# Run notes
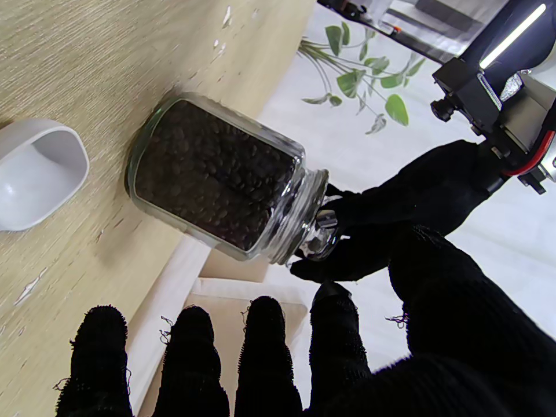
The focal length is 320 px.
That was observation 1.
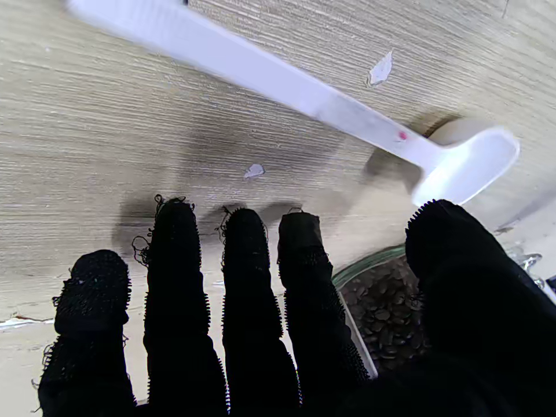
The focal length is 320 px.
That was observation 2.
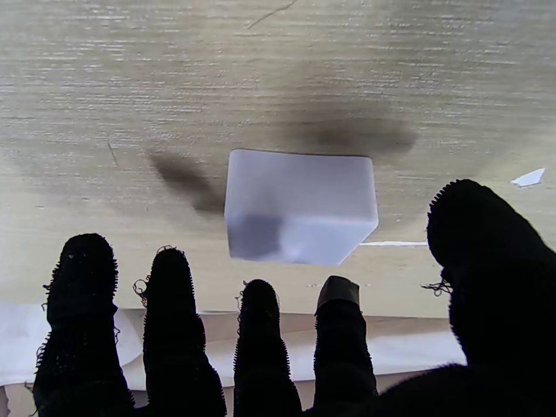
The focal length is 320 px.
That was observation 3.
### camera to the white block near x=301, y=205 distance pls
Roughly 11.9 centimetres.

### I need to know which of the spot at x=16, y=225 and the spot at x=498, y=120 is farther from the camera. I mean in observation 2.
The spot at x=498, y=120 is further.

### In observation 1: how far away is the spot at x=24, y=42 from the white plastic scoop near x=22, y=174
Just about 5.0 centimetres.

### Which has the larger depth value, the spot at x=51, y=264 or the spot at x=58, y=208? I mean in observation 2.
Looks like the spot at x=51, y=264.

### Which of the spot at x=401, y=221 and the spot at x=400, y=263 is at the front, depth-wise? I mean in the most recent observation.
Going with the spot at x=401, y=221.

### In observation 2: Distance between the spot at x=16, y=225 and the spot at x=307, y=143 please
Around 11.5 centimetres.

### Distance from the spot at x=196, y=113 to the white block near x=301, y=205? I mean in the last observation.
roughly 5.0 centimetres

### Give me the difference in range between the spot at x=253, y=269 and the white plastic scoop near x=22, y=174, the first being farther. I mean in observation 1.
The spot at x=253, y=269 is farther by 49.4 centimetres.

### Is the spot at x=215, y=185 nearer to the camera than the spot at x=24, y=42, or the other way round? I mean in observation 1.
The spot at x=24, y=42 is closer to the camera.

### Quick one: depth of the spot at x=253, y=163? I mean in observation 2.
12.7 centimetres or so.

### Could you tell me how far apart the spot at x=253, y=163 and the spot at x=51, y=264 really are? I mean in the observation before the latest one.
roughly 10.2 centimetres

